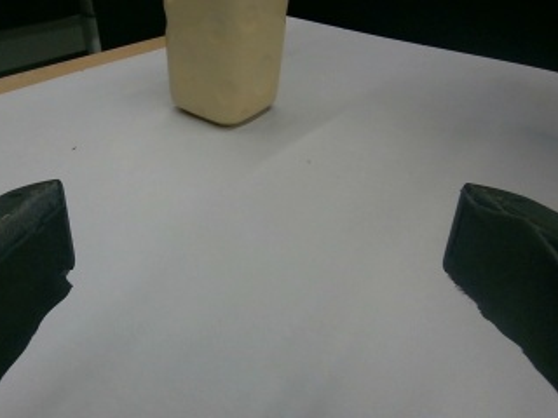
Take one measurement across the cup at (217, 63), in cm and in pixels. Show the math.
True size ≈ 9.6 cm
Endpoints: (168, 63), (279, 63)
Size in pixels = 279 - 168 = 111 px
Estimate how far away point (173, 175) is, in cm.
27.7
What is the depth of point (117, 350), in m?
0.169
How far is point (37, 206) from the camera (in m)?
0.066
